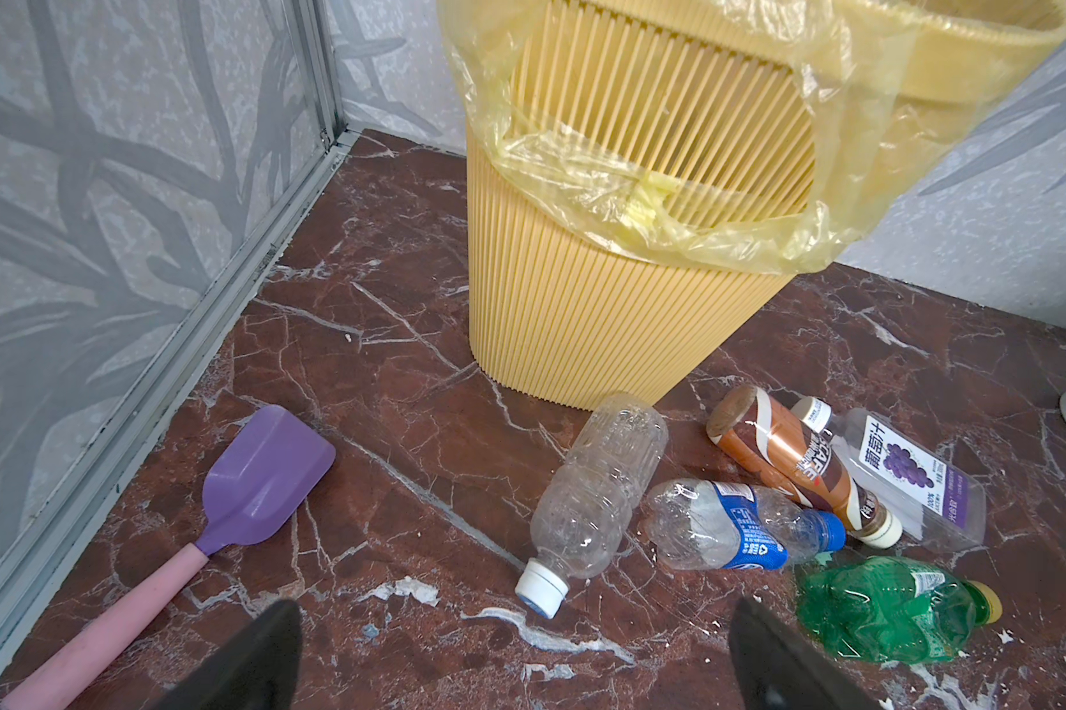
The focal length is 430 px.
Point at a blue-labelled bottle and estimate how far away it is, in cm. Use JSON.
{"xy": [738, 527], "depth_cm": 31.3}
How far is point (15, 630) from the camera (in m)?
0.266
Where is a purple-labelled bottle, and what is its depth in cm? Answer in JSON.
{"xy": [911, 474], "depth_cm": 37.2}
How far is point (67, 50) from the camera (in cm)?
28.5
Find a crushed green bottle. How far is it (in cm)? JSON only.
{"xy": [885, 610], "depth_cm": 30.2}
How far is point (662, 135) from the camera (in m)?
0.169
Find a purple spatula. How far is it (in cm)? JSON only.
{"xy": [255, 483], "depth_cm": 30.7}
